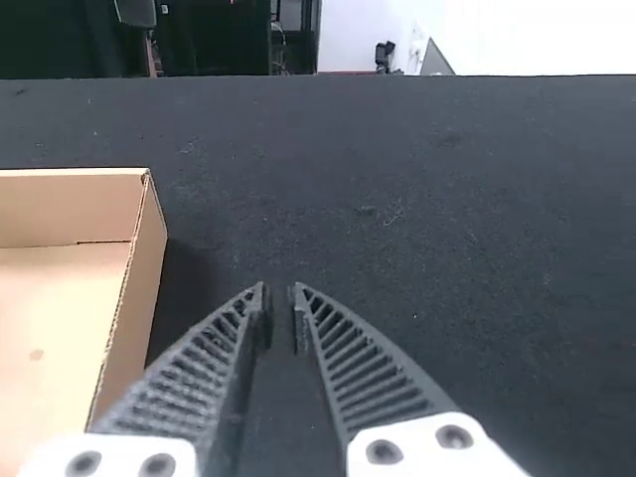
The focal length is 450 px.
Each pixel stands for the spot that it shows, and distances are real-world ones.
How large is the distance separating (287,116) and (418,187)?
0.125 meters

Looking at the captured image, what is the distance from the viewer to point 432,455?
0.076 metres

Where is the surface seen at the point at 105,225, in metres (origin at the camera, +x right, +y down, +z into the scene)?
(-0.116, -0.005, 0.255)

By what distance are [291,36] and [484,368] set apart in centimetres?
170.7

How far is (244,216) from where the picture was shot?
11.43 inches

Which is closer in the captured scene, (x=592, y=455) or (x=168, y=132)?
(x=592, y=455)

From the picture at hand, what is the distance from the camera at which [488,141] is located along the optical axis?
0.346 m

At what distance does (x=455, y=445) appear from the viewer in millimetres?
80

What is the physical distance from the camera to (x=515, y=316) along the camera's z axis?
0.242m

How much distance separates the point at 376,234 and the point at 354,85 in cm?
17.7

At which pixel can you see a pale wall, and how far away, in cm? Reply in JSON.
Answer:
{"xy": [517, 30], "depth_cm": 82.4}

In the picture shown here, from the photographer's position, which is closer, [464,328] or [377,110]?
[464,328]

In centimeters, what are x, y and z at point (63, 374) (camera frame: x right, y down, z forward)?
(-11.8, 6.7, 21.6)

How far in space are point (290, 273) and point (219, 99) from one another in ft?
0.639

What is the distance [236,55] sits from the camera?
1.356 metres

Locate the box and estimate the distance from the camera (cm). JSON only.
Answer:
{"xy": [139, 258], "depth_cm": 20.9}

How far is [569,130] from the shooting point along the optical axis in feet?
1.173

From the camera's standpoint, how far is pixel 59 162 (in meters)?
0.324

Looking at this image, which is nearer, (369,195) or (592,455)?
(592,455)
